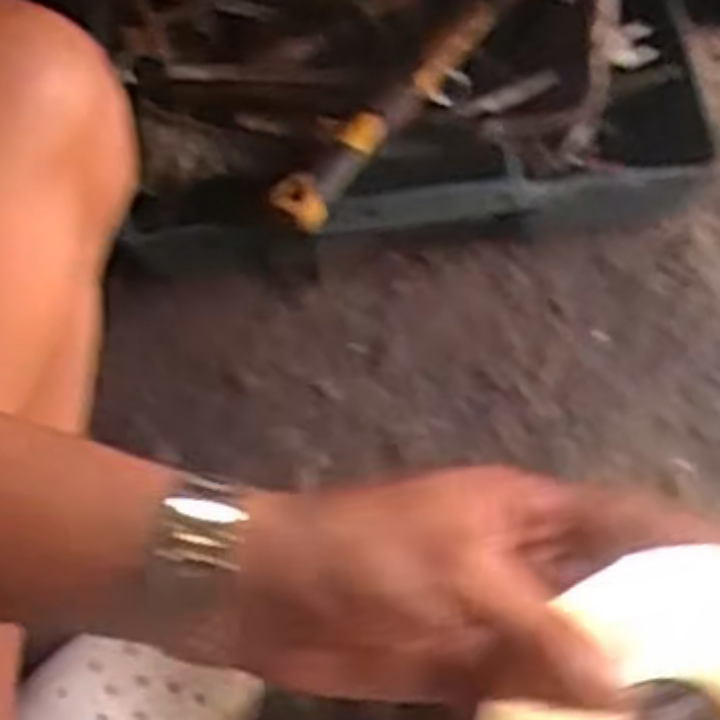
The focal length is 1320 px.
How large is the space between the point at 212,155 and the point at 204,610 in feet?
1.80

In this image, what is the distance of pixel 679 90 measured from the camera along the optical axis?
0.92 m

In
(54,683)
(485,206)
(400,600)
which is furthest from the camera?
(485,206)

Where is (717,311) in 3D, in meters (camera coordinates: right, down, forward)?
(0.252, -0.034, 0.926)

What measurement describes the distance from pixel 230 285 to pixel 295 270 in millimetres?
46

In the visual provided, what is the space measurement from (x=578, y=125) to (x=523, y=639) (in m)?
0.58

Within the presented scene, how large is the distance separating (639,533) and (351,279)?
52.0 centimetres

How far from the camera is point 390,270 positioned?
0.93m

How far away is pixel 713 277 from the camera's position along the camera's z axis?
3.077 ft

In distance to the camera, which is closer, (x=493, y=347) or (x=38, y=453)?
(x=38, y=453)

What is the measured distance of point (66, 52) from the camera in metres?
0.50

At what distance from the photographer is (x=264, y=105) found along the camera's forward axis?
0.94m

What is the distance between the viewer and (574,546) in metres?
0.43

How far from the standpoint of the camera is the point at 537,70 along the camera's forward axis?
3.107 feet

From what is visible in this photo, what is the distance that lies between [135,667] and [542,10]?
1.755ft

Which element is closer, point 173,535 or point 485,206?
point 173,535

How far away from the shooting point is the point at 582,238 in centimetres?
91.9

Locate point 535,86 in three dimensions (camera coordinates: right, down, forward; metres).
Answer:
(0.125, -0.196, 0.943)

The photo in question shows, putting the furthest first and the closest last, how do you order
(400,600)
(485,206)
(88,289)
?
(485,206), (88,289), (400,600)

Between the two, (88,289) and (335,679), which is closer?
(335,679)

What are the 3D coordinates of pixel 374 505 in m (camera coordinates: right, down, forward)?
(0.005, 0.044, 0.404)

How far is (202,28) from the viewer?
0.97m

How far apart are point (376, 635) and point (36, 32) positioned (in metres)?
0.26
